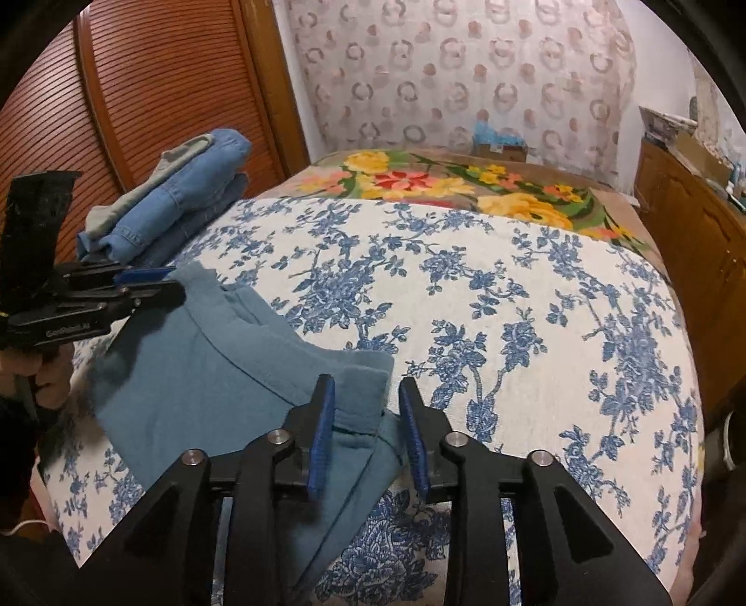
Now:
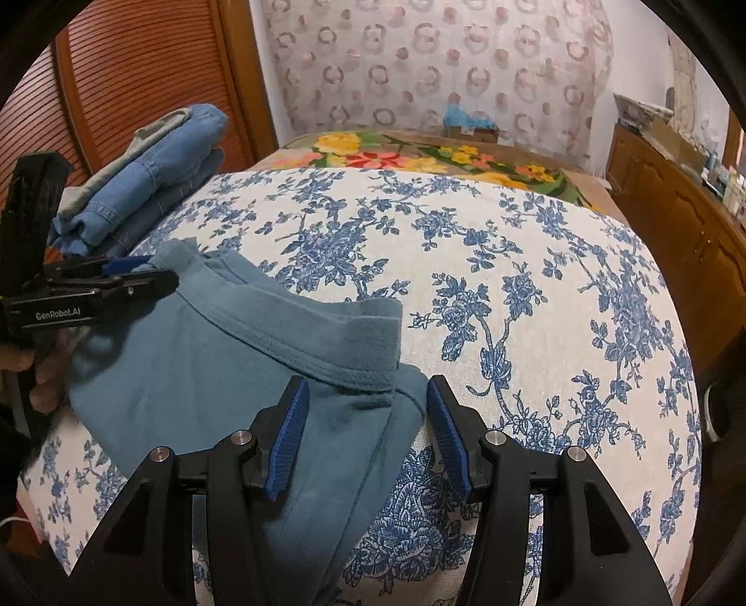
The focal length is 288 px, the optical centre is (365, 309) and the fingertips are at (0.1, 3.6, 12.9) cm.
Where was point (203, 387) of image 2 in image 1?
[213, 416]
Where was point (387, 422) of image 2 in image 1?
[367, 464]
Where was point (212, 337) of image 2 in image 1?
[221, 367]
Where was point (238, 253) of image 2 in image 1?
[253, 289]
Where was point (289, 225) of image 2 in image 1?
[303, 261]
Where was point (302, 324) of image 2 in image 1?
[301, 368]
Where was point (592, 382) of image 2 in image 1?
[581, 438]
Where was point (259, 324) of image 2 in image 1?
[263, 360]
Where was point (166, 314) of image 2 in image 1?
[180, 340]
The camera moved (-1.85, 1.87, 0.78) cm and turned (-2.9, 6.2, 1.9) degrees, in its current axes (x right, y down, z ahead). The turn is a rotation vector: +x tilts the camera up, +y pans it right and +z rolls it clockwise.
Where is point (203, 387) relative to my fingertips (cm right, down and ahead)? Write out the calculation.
In image 1: (213, 416)
Lens distortion: too large to triangulate
Depth by eye ≈ 12.7 cm
Right of the camera ≈ -8.3 cm
Down from the camera ≈ 4.0 cm
From the fingertips = (right, down, depth) - fingertips = (-8.3, 4.0, 12.7) - (0.1, 3.6, 12.9) = (-8.4, 0.4, -0.2) cm
Is that point where the fingertips would close? no
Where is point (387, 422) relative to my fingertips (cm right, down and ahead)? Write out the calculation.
In image 1: (367, 464)
Lens distortion: large, but it has little effect on this depth
Corrected for the turn = (367, 464) rotated by (2.9, -6.2, -1.9) degrees = (341, 447)
Shift in x = 341 - 387 = -46 px
Pixels from centre = 341 - 365 = -24 px
Depth = (focal length * move right - pixels from centre * move ahead) / shift = (288 * (-1.85) - (-24) * 0.78) / (-46) = (-532.8 - (-18.72)) / (-46) = -514.08 / (-46) = 11.2 cm
Right of the camera ≈ 0.9 cm
Down from the camera ≈ 4.7 cm
From the fingertips = (right, down, depth) - fingertips = (0.9, 4.7, 11.2) - (0.1, 3.6, 12.9) = (0.8, 1.1, -1.7) cm
Is that point where the fingertips would close? yes
